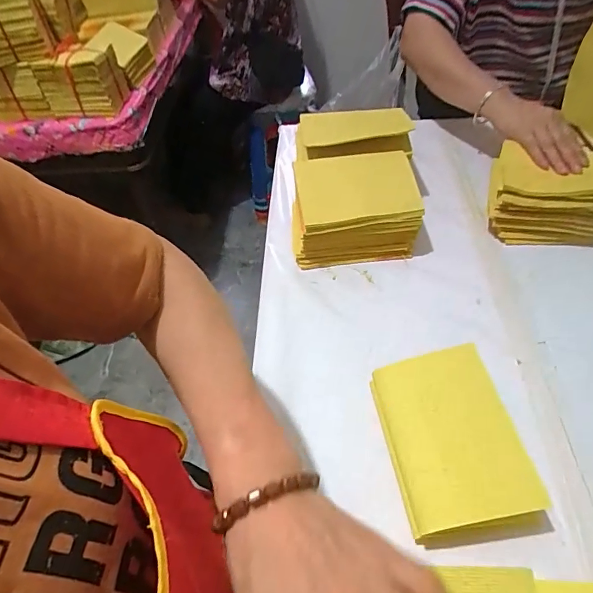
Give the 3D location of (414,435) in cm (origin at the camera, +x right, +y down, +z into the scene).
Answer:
(11.3, 13.3, 41.9)

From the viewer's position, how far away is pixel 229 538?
22.5cm

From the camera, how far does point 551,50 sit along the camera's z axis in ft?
2.939

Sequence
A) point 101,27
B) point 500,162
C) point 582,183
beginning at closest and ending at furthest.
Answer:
point 582,183, point 500,162, point 101,27

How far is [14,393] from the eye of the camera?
167 millimetres

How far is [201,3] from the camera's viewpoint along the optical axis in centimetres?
156.6

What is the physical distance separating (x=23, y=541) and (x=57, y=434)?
0.124ft

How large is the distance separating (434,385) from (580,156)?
42.5 cm

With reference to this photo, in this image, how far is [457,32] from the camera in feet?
2.663

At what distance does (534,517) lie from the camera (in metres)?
0.382

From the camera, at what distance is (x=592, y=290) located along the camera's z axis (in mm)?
568

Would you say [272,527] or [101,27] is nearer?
[272,527]

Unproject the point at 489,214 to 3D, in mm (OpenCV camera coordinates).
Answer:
(273, -116, 617)

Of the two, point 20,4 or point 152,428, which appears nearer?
point 152,428

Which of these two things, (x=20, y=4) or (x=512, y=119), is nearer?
(x=512, y=119)

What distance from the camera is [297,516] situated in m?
0.224

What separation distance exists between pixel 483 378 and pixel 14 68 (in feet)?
4.138

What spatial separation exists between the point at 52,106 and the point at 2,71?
128 millimetres

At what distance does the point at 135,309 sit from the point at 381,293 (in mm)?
381

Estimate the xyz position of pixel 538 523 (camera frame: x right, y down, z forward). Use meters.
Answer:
(0.213, 0.200, 0.384)

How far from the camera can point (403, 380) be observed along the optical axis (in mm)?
440

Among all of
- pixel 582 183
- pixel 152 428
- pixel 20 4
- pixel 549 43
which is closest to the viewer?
pixel 152 428

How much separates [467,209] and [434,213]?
0.049 metres
